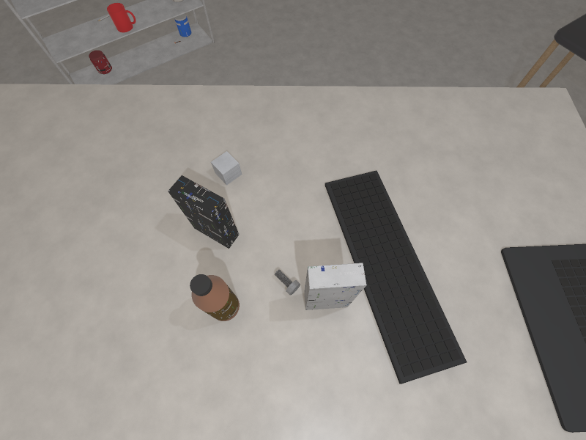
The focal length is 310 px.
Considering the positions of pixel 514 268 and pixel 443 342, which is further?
pixel 514 268

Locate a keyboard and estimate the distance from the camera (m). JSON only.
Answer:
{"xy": [394, 279], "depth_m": 0.631}

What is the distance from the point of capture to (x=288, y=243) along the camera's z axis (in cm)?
68.3

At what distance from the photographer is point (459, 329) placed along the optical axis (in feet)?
1.988

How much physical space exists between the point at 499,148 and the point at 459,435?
0.648 metres

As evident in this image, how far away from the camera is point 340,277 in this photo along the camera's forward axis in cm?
46.2

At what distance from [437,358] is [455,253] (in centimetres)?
22.5

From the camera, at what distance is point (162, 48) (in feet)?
6.293

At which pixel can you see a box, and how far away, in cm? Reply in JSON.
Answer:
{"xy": [205, 210], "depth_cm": 53.3}

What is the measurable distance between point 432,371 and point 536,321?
0.763 ft

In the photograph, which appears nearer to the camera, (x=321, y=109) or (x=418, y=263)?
(x=418, y=263)

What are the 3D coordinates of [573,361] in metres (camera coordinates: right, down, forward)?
(0.512, 0.257, 0.571)

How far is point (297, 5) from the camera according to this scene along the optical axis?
2.106 metres

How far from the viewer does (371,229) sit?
68.2cm

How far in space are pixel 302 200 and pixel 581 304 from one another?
591mm

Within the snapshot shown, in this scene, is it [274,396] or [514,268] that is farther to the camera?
[514,268]

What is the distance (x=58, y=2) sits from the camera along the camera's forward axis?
1403 mm

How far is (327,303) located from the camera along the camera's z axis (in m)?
0.569

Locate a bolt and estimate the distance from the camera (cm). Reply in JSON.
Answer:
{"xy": [287, 282], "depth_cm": 62.6}

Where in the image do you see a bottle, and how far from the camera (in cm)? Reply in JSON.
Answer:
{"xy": [214, 297], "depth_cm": 48.6}

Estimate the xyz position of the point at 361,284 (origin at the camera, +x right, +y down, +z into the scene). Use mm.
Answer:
(100, 95, 457)
